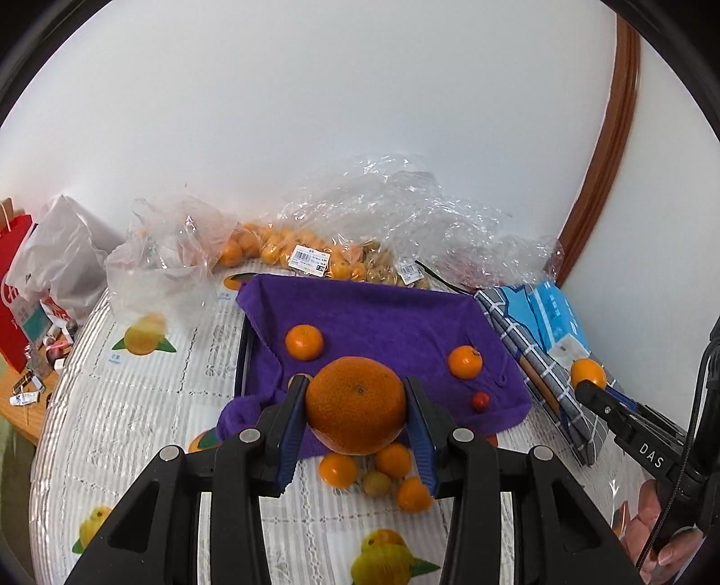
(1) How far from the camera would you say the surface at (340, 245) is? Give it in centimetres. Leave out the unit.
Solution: 41.8
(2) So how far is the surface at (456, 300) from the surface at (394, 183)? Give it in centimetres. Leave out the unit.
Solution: 22.4
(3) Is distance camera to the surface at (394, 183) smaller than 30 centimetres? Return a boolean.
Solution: false
